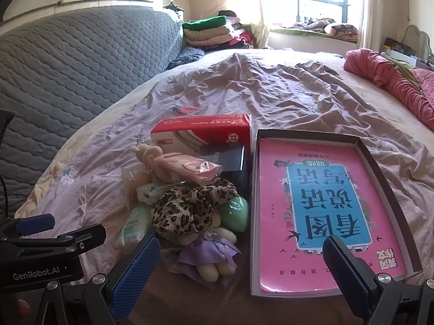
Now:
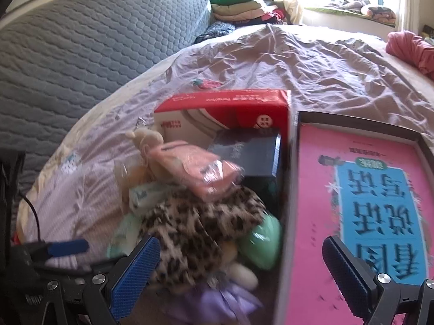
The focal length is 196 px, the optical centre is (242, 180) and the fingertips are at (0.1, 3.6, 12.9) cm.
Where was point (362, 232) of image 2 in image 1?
[309, 208]
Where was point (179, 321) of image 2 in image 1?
[185, 265]
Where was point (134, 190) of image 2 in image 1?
[144, 186]
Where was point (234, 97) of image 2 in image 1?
[211, 121]
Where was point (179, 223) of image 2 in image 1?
[184, 198]
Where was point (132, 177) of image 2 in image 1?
[138, 180]
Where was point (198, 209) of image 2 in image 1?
[197, 189]
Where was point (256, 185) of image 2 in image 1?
[230, 177]
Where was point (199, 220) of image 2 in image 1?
[199, 192]
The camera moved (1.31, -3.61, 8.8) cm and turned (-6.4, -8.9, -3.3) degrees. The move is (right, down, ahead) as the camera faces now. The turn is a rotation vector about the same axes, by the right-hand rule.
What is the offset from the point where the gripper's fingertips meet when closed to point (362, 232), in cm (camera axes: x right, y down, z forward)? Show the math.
In image 1: (309, 208)
Lens distortion: too large to triangulate
Depth ≈ 16.8 cm
Right of the camera ≈ 12.3 cm
Down from the camera ≈ 5.4 cm
From the fingertips = (right, down, depth) - fingertips = (12.3, 5.4, 16.8) - (0.1, 3.6, 12.9) = (12.2, 1.8, 3.9) cm
Would the fingertips close on that exact spot? no
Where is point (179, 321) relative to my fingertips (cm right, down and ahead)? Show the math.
In image 1: (185, 265)
Lens distortion: too large to triangulate
Depth ≈ 11.0 cm
Right of the camera ≈ -4.6 cm
Down from the camera ≈ 10.4 cm
From the fingertips = (right, down, depth) - fingertips = (-4.6, 10.4, 11.0) - (0.1, 3.6, 12.9) = (-4.7, 6.8, -1.9) cm
Would the fingertips close on that exact spot? no
